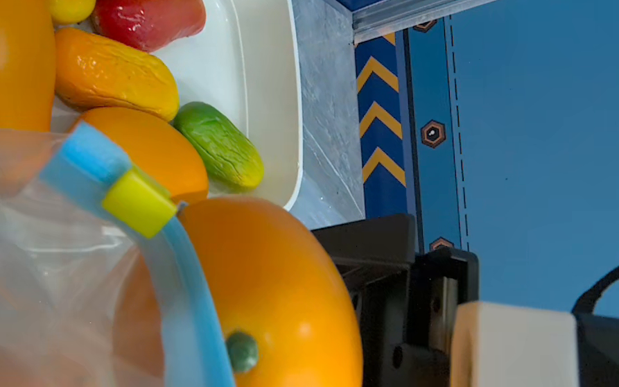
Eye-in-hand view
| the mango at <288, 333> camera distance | 0.10 meters |
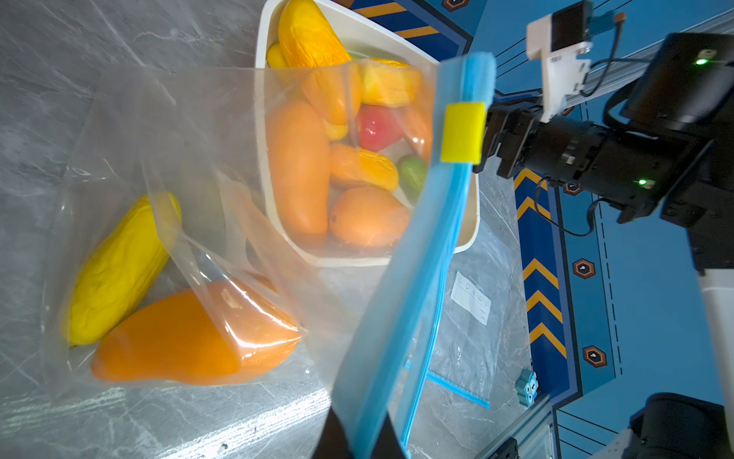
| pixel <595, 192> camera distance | 0.25 meters |
